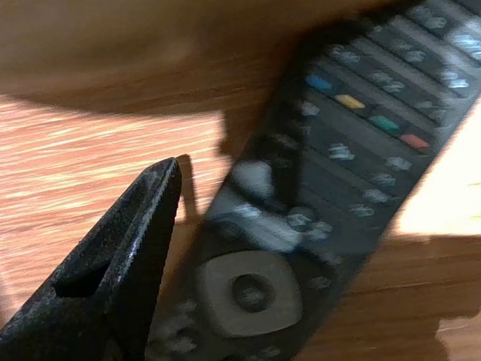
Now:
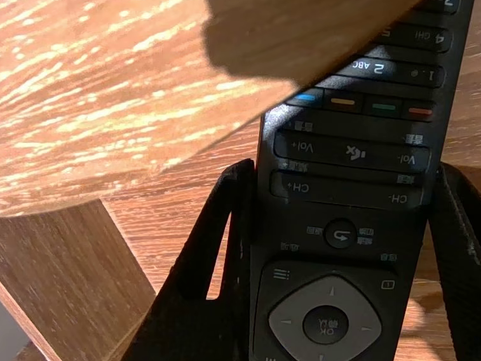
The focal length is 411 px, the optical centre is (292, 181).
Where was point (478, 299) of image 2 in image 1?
on the gripper
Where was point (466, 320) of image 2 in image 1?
on the gripper
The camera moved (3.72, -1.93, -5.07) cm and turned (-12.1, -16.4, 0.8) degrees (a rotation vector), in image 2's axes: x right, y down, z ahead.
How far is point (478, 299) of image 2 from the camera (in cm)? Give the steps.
Match in image 1: it moves with the camera, so can't triangulate
Depth ≈ 7.3 cm
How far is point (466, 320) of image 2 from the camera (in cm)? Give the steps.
Match in image 1: it moves with the camera, so can't triangulate
Depth ≈ 7.8 cm
